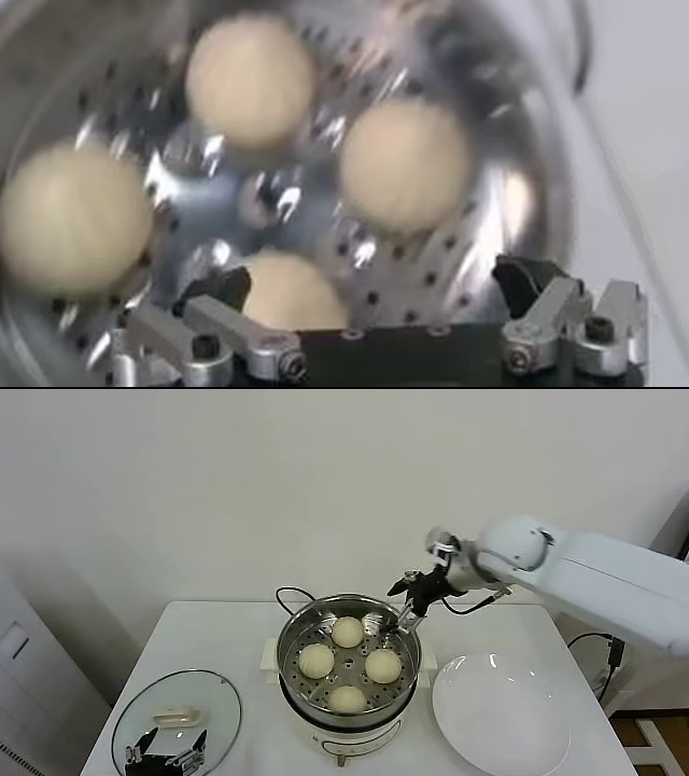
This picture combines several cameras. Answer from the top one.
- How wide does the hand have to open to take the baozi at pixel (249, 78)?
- 7.2 cm
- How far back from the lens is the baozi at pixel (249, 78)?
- 32.9 cm
